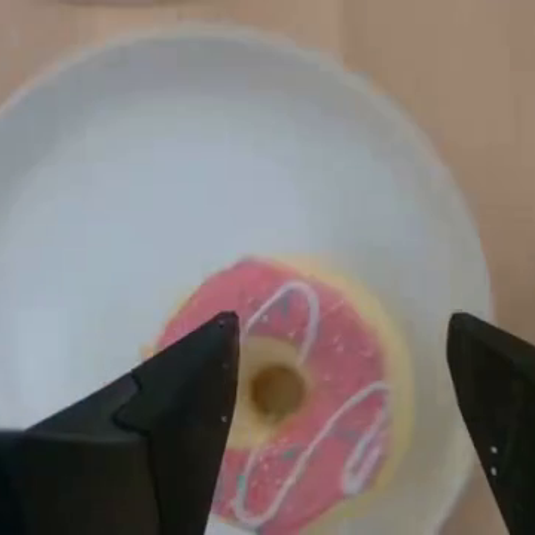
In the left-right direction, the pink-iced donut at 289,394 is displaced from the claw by 1.3 centimeters to the left.
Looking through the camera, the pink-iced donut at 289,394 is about 14.4 centimeters away.
